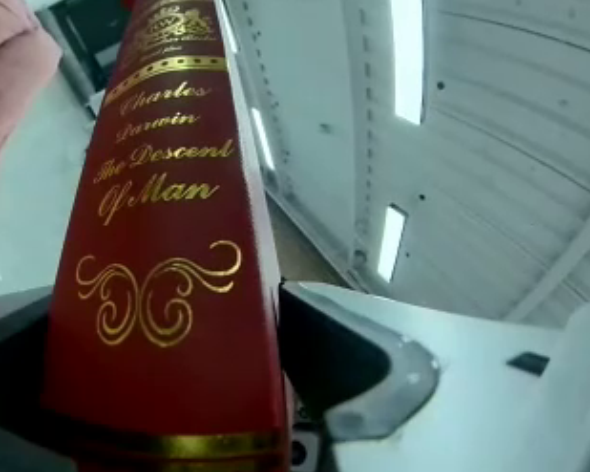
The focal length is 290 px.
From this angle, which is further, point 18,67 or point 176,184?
point 18,67

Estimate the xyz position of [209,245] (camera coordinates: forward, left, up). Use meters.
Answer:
(0.083, 0.024, -0.003)

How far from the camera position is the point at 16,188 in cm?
143.1

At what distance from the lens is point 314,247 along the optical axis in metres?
4.82

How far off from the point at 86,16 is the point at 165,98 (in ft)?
16.63

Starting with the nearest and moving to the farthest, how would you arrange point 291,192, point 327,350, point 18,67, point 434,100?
point 327,350, point 18,67, point 434,100, point 291,192

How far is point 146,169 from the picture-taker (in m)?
0.08

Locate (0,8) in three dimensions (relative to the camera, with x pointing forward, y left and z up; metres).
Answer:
(0.281, 0.638, 0.491)

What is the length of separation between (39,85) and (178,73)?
0.77m

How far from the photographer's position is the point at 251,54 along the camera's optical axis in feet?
11.42

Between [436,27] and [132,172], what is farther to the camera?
[436,27]

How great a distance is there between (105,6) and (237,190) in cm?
512.4

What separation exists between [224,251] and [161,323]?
27 millimetres

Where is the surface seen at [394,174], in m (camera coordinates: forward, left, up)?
(2.946, -0.986, 0.553)

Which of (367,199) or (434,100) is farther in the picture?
(367,199)

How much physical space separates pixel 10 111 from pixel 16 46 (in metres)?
0.19

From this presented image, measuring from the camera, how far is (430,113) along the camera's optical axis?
213.2 cm

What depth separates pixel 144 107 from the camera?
3.47 inches

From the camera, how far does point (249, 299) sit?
82 millimetres

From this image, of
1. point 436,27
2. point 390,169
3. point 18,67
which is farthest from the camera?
point 390,169

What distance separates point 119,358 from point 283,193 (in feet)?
16.45

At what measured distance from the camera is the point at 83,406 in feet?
0.22

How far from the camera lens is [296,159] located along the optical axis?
4.56 m
